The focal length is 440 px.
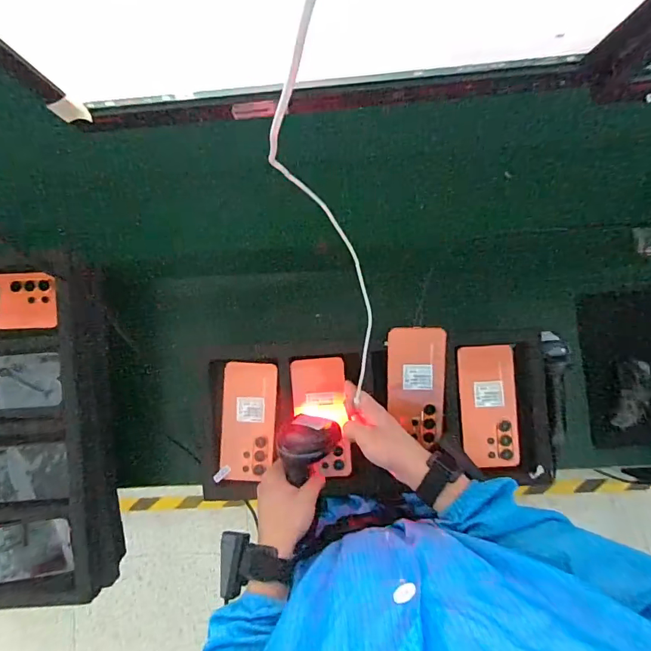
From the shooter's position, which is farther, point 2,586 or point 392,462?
point 2,586

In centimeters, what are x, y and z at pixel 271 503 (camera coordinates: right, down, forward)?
(-6.4, 21.0, 49.9)

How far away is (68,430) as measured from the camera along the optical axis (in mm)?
592

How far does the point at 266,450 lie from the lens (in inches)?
24.39

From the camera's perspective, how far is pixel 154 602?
1313mm

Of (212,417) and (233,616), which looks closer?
(233,616)

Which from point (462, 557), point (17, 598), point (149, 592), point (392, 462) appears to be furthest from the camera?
point (149, 592)

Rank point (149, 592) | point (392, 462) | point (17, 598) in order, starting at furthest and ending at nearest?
point (149, 592), point (17, 598), point (392, 462)

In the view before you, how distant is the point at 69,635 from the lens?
1.321m

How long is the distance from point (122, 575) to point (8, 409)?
1.036 metres

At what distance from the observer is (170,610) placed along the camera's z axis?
130.5cm

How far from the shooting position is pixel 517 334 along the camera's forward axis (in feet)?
2.095

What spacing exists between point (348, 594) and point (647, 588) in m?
0.229

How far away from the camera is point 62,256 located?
59.7 centimetres

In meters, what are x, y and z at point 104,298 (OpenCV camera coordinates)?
(-0.317, -0.038, 0.619)

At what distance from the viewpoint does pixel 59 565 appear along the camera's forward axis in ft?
1.868

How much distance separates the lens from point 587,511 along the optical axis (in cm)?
133.1

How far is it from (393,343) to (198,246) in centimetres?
31.0

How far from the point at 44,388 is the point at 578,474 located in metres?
1.432

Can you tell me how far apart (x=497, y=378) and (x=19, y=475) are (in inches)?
27.02

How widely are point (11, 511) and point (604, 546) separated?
718 millimetres

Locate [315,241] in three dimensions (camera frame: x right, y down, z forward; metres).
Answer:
(-0.014, -0.111, 0.604)

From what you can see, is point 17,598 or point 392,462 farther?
point 17,598
